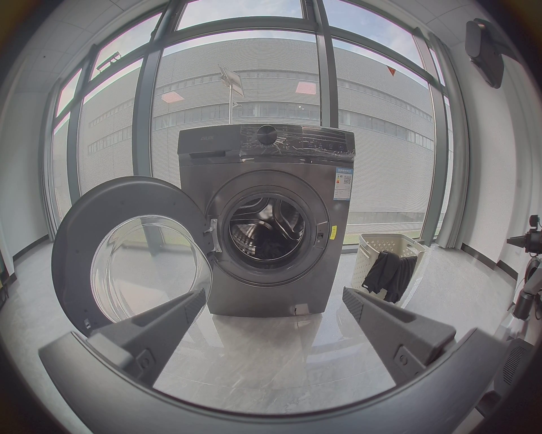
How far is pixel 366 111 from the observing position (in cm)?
91.3

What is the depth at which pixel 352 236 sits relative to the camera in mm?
1275

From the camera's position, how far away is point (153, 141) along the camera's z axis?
96.8 centimetres

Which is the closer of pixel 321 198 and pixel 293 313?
pixel 321 198

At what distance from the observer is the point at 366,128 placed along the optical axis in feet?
3.182

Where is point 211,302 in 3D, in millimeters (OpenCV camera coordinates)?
(-278, 408, 612)

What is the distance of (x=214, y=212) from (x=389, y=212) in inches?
61.55

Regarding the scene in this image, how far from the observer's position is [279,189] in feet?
1.544

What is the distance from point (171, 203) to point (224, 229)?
0.704 feet

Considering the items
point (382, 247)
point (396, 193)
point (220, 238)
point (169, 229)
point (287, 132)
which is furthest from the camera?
point (396, 193)

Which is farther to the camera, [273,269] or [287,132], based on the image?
[273,269]

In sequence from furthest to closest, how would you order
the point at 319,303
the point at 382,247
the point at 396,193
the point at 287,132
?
the point at 396,193 → the point at 382,247 → the point at 319,303 → the point at 287,132

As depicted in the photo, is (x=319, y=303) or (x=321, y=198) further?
(x=319, y=303)

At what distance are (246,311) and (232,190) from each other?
57.1 centimetres

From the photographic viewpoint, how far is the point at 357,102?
2.920ft

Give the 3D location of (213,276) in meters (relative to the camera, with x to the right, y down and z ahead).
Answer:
(-0.236, 0.250, 0.563)

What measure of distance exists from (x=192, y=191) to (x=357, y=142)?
1.238m

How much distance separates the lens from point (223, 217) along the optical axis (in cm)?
49.3

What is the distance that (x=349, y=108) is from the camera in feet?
2.991

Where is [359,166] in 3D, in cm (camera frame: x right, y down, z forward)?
(74.2, -41.6, 107.3)

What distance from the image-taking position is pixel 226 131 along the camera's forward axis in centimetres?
40.3

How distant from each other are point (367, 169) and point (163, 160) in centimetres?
173.0

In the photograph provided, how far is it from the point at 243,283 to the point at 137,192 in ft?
1.627
